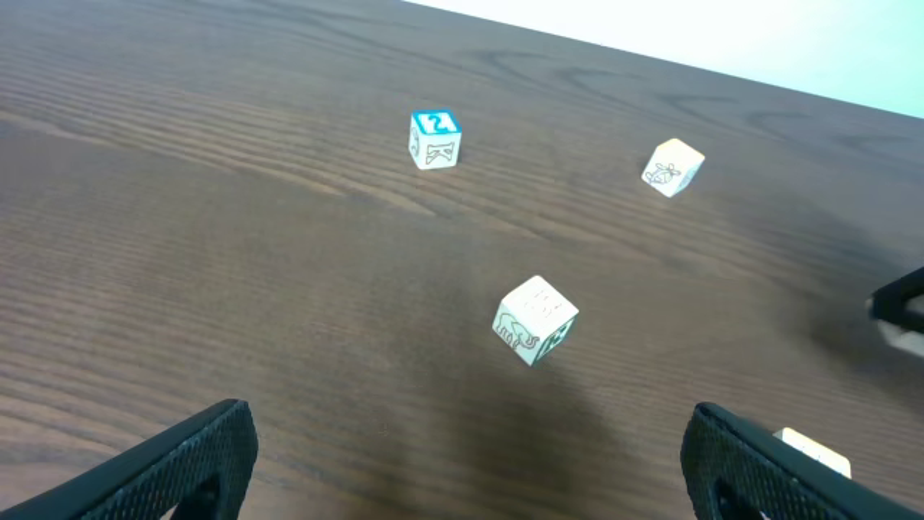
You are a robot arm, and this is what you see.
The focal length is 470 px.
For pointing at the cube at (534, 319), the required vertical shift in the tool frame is down.
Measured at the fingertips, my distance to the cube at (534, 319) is 0.143 m.
